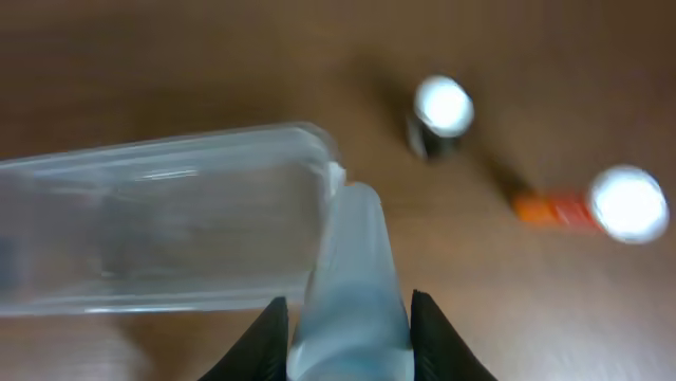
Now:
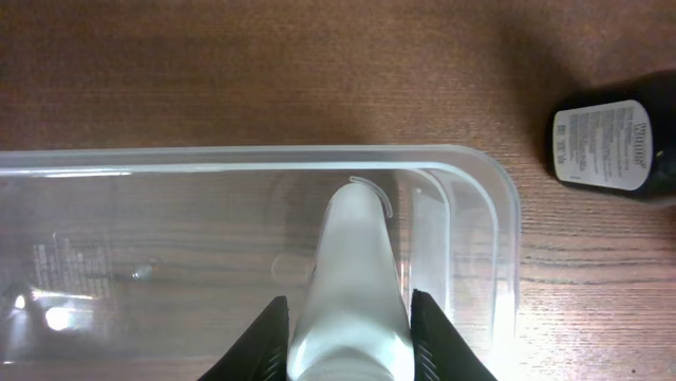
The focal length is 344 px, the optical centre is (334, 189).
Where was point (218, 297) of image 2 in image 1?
[247, 239]
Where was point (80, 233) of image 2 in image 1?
[182, 206]
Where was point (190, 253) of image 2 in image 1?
[235, 215]
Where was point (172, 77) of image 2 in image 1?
[231, 127]
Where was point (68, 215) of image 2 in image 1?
[177, 197]
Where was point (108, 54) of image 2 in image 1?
[203, 119]
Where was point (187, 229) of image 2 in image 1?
[234, 202]
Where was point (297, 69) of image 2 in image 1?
[289, 119]
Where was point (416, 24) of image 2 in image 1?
[346, 93]
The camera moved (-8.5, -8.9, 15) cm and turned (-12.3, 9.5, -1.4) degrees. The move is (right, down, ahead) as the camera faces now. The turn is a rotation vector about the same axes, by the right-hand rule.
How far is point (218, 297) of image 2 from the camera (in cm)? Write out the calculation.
Same point in image 1: (247, 239)
Lens distortion: small
With the camera's turn undone = (247, 239) rotated by (12.3, -9.5, 1.4) degrees = (183, 162)
Shift in y = 162 − 297 = -135 px
Pixels from centre = 162 − 189 = -27 px
Depth = (focal length × move down − pixels from centre × move ahead) / shift = (344 × (-8.9) − (-27) × 15) / (-135) = (-3061.6 − (-405)) / (-135) = -2656.6 / (-135) = 19.7 cm
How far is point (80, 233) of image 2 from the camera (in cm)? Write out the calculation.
Same point in image 1: (182, 206)
Lens distortion: small
With the camera's turn undone = (182, 206) rotated by (12.3, -9.5, 1.4) degrees = (105, 125)
Shift in y = 125 − 233 = -108 px
Pixels from centre = 125 − 189 = -64 px
Depth = (focal length × move down − pixels from centre × move ahead) / shift = (344 × (-8.9) − (-64) × 15) / (-108) = (-3061.6 − (-960)) / (-108) = -2101.6 / (-108) = 19.5 cm
